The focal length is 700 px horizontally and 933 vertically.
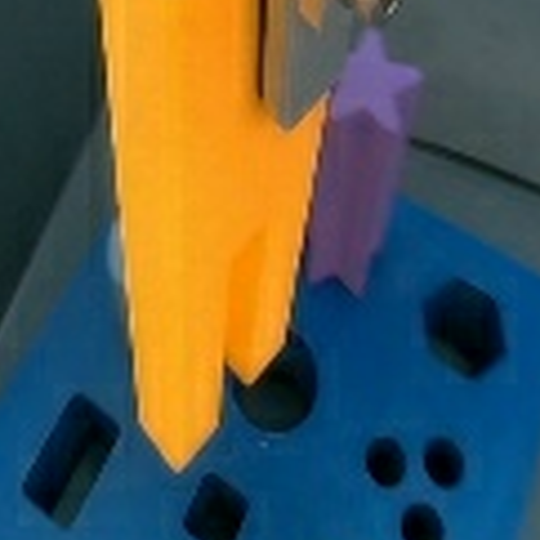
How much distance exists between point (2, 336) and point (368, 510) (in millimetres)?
218

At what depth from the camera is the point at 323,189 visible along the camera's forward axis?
31.1 cm

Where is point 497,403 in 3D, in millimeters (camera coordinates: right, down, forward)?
(107, 46, 343)

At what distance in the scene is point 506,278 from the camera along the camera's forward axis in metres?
0.370

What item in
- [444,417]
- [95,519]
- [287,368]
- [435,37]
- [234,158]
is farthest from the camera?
[435,37]

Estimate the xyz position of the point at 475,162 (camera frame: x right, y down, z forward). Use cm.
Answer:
(13.2, -5.3, 45.7)

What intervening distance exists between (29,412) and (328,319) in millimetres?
149

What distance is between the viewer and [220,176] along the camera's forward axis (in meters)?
0.152

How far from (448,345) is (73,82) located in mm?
257

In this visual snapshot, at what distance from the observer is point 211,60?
0.412 ft

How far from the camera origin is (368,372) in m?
0.347

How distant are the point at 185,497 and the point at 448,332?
0.553 ft

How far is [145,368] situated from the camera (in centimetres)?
20.8

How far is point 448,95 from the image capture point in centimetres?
44.8

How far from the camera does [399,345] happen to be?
353 mm

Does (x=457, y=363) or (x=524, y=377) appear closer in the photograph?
(x=524, y=377)

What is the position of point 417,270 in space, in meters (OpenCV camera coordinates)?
(0.076, -0.001, 0.370)

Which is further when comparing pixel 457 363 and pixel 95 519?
pixel 457 363

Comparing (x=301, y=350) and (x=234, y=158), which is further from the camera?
(x=301, y=350)

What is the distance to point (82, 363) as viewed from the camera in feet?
1.118

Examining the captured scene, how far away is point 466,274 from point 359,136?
111 mm

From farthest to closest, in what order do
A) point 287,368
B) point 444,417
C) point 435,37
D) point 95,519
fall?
point 435,37 → point 287,368 → point 444,417 → point 95,519

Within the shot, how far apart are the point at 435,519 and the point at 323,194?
0.393 ft
